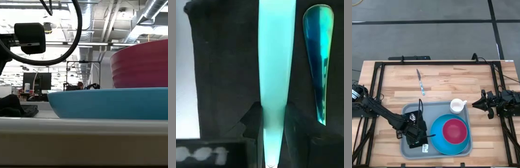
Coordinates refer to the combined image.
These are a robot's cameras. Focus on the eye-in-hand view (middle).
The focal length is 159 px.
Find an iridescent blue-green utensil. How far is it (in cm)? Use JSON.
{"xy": [317, 55], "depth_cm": 11.5}
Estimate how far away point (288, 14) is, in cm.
7.6
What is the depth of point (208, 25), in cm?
12.4
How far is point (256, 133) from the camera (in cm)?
6.4
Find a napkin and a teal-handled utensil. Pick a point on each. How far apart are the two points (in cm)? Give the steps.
Napkin: at (225, 65), depth ≈ 13.2 cm
Teal-handled utensil: at (275, 50), depth ≈ 8.5 cm
Gap across the image ≈ 3.7 cm
Depth gap = 13.2 - 8.5 = 4.7 cm
Distance = √(gap across the image² + depth gap²) = √(3.7² + 4.7²) = 6.0 cm
